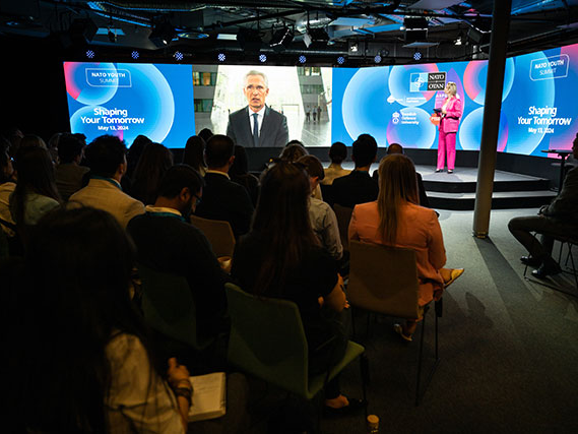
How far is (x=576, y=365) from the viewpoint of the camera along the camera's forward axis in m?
2.61

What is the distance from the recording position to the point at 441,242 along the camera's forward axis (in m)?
2.34

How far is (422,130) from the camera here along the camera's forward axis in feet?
32.9

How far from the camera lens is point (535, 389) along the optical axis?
2.38m

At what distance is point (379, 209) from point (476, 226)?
3.68 meters

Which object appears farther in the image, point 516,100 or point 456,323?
point 516,100

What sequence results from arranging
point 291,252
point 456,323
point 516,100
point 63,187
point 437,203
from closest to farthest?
point 291,252
point 456,323
point 63,187
point 437,203
point 516,100

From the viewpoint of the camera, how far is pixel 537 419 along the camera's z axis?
2.15 meters

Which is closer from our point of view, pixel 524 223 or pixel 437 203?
pixel 524 223

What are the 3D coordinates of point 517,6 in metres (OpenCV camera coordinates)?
(4.25, -3.90, 7.21)

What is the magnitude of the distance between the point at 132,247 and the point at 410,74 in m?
10.2

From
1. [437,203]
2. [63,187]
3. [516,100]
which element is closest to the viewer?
[63,187]

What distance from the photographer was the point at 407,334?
9.62 ft

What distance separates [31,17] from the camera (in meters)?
6.61

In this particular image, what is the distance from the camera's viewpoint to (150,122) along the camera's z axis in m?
9.28

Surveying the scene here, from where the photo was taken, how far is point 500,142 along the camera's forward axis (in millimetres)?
9093

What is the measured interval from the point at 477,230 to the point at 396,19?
5649 millimetres

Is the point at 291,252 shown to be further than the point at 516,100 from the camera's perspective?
No

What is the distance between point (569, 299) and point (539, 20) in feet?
21.9

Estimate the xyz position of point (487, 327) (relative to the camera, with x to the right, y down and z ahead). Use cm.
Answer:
(159, 89, 311)

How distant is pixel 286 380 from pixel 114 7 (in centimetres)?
835

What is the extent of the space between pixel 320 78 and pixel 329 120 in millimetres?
1057

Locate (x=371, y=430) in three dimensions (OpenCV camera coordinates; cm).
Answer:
(38, 99, 182)
